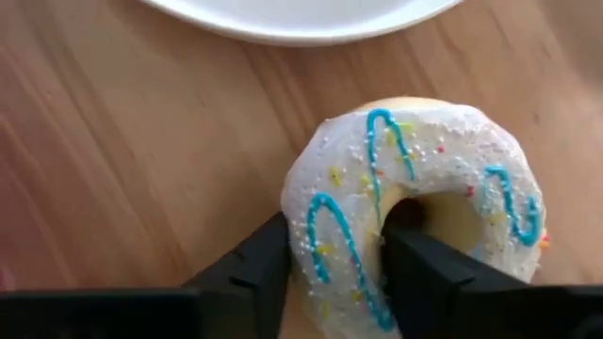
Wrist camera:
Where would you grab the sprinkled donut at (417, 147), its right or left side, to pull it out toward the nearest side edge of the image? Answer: right
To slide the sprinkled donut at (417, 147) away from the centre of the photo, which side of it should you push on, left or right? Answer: left
